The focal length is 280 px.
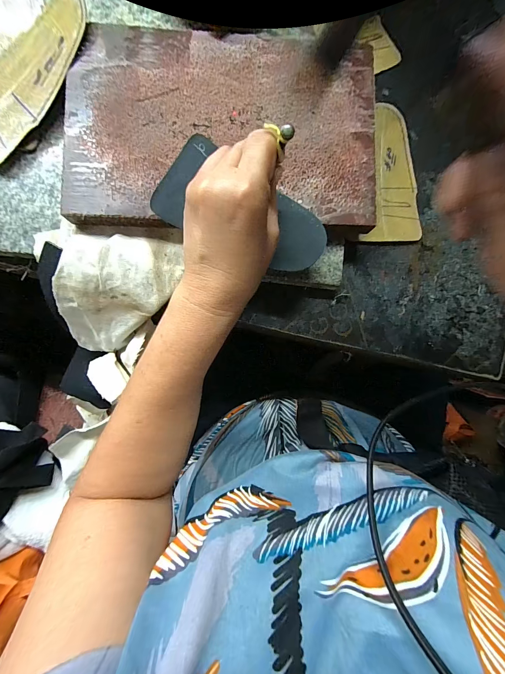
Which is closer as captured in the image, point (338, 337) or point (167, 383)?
point (167, 383)

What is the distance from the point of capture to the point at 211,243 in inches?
7.31

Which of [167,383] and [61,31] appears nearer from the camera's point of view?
[167,383]

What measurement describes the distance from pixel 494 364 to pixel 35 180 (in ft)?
1.62

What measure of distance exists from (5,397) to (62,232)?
14.55 inches

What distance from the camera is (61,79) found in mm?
253

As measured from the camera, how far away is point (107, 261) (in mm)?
257

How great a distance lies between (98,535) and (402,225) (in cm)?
38.5

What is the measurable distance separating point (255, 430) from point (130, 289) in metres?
0.22

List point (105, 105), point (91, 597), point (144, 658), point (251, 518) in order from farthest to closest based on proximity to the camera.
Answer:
1. point (105, 105)
2. point (251, 518)
3. point (91, 597)
4. point (144, 658)

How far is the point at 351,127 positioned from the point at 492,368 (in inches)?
11.12

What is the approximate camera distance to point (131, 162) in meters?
0.25

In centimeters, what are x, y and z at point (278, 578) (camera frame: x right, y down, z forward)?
(1.7, 15.6, 18.2)

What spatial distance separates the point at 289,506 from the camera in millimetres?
229

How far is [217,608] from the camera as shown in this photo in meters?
0.16

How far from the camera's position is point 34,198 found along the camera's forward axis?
265 millimetres

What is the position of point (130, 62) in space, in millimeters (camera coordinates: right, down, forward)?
(-110, -248, 254)

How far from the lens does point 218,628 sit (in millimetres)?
156

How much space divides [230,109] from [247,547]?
1.184 feet

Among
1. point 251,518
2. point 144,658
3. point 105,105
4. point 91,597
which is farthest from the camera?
point 105,105

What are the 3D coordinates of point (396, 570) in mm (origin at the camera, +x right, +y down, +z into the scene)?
(96, 156, 188)

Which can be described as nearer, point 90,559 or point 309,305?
point 90,559

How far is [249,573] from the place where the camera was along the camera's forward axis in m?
0.18
